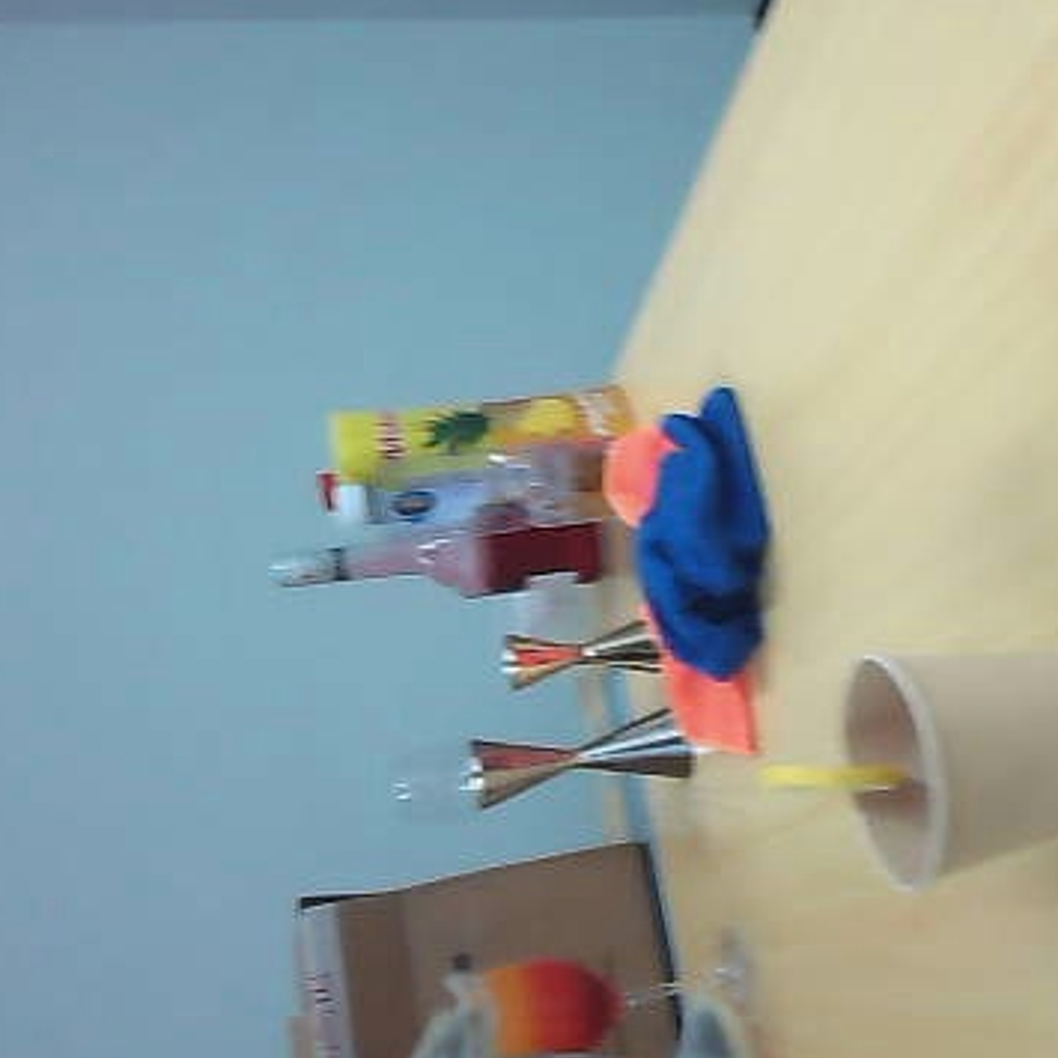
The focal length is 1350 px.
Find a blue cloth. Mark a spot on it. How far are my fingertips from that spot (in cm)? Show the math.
Where the fingertips would meet: at (587, 1039), depth ≈ 9.6 cm
Blue cloth: at (707, 529), depth ≈ 78.9 cm
Forward = object depth - fingertip depth = 78.9 - 9.6 = 69.3 cm
Right of the fingertips ≈ 0.5 cm
Down from the fingertips ≈ -2.7 cm
Straight-line distance = √(forward² + right² + down²) = √(69.3² + 0.5² + (-2.7)²) = 69.4 cm
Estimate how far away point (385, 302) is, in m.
2.273
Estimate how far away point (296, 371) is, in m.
2.178
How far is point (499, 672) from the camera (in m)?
2.109
